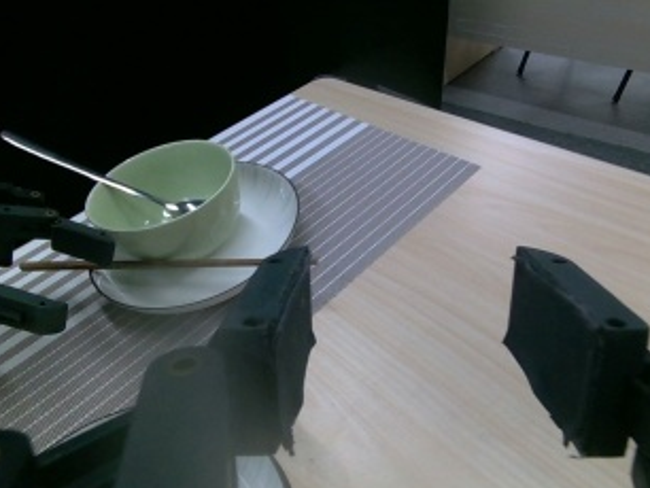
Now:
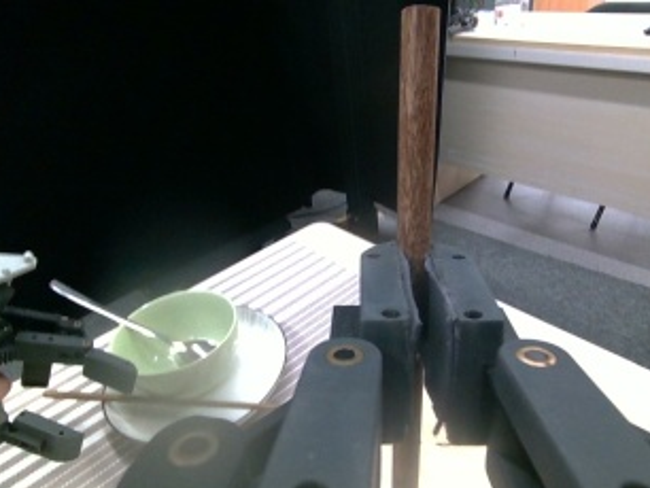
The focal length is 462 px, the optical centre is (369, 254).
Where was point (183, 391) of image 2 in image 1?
[181, 250]
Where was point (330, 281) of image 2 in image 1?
[342, 134]
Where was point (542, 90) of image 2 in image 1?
out of view
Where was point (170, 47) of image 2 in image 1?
out of view
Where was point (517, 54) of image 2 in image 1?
out of view
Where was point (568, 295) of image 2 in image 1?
hidden
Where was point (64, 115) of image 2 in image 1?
out of view
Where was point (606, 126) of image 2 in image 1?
out of view
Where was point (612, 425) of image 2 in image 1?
on the gripper
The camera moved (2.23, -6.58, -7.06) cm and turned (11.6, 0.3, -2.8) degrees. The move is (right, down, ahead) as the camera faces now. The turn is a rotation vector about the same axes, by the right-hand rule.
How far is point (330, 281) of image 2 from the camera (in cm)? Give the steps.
Same point in image 1: (342, 134)
Lens distortion: small
Without the rotation = (342, 134) rotated by (-11.6, -0.3, 2.8) degrees = (344, 229)
Disparity in y = 229 - 281 = -52 px
Pixels from centre = 229 - 254 = -25 px
Depth = (focal length × move down - pixels from centre × move ahead) / disparity = (462 × (-6.58) - (-25) × (-7.06)) / (-52) = (-3039.96 - 176.5) / (-52) = -3216.46 / (-52) = 61.9 cm
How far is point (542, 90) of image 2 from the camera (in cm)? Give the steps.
Same point in image 1: out of view, so can't triangulate
Depth ≈ 147.4 cm
